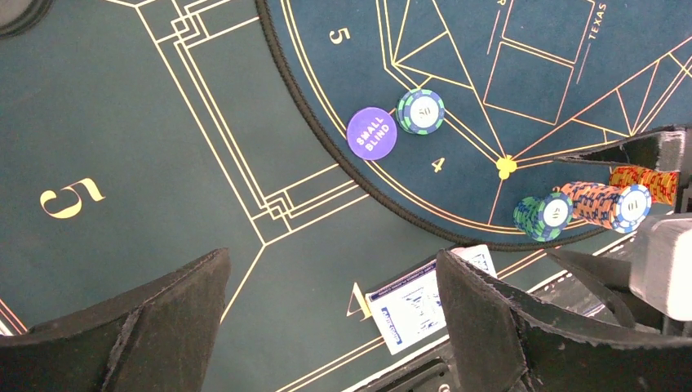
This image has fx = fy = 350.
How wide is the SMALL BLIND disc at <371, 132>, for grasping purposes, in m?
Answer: 0.047
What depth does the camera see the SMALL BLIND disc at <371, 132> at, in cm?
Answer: 31.9
